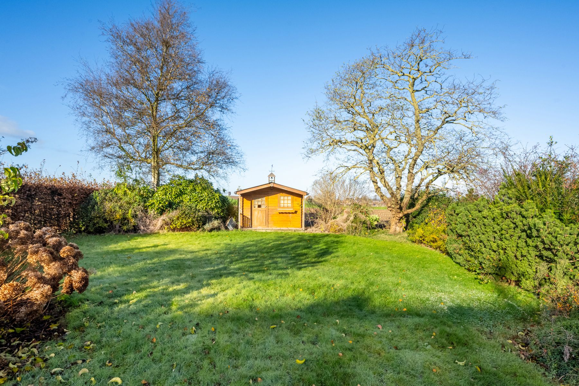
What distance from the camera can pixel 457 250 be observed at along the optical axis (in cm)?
862

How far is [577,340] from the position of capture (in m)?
3.80

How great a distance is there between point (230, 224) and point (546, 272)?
14.1 metres

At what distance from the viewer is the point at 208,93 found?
16.9m

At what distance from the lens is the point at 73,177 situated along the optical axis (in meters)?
12.9

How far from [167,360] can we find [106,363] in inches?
25.9

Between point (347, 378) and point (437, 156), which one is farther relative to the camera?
point (437, 156)

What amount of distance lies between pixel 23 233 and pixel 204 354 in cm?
326

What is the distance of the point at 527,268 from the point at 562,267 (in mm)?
792

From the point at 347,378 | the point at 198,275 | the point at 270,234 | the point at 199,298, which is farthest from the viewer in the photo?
the point at 270,234

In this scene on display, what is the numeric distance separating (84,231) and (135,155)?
18.2ft

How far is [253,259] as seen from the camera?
8680 millimetres

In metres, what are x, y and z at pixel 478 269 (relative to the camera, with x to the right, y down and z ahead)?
(5.14, 2.08, 7.58)

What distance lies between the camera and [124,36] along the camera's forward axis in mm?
15938

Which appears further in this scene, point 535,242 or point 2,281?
point 535,242

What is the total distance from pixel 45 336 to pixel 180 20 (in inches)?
725

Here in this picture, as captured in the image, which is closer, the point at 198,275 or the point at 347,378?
the point at 347,378

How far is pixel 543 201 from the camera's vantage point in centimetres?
668

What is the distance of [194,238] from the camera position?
12062mm

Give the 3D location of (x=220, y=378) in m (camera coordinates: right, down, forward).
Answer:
(-0.78, 2.09, 3.14)

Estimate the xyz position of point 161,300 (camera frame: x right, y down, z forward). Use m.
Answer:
(-2.30, 1.94, 5.02)

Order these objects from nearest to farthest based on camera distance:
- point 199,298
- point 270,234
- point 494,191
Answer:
1. point 199,298
2. point 494,191
3. point 270,234

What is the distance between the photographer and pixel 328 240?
12.1 m
